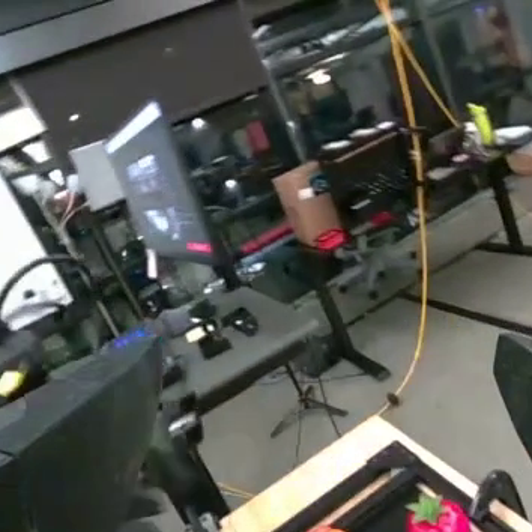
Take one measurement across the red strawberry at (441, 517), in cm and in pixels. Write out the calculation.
Actual size: about 6.4 cm
Edge pixels: (409, 517), (466, 517)
Apparent size = 466 - 409 = 57 px
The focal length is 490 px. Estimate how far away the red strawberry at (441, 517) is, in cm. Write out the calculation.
Depth = focal length * actual size / apparent size = 490 * 6.4 / 57 = 55.0 cm
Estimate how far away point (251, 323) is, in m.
1.104
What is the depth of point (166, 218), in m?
1.105
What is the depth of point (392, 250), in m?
3.853
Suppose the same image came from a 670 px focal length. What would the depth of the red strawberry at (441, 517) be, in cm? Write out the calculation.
Depth = focal length * actual size / apparent size = 670 * 6.4 / 57 = 75.2 cm
